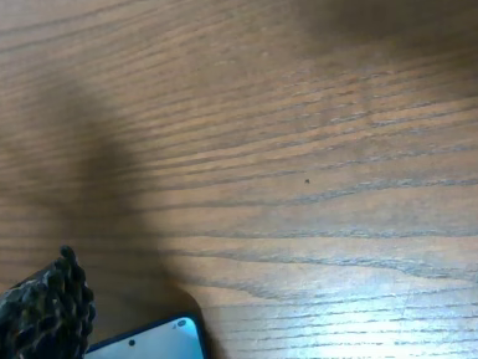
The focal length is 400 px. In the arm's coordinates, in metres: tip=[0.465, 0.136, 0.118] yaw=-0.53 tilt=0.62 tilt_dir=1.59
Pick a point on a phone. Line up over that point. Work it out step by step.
Phone: at (168, 339)
Spot straight below the gripper: (357, 221)
Error right in the picture ≈ -0.104 m
Error up in the picture ≈ -0.070 m
Picture right, in the arm's axes = (cos(yaw), sin(yaw)) = (cos(-0.53), sin(-0.53)) = (0.863, -0.506)
Picture up, in the arm's axes = (-sin(yaw), cos(yaw)) = (0.506, 0.863)
Move = error right * picture right + error up * picture up = -0.104 * (0.863, -0.506) + (-0.070) * (0.506, 0.863) = (-0.125, -0.008) m
New position = tip + move = (0.465, 0.136) + (-0.125, -0.008) = (0.340, 0.128) m
Distance to move = sqrt((-0.125)^2 + (-0.008)^2) = 0.125 m
Lined up to begin with (within 0.02 m)? 0.125 >= 0.02, so no
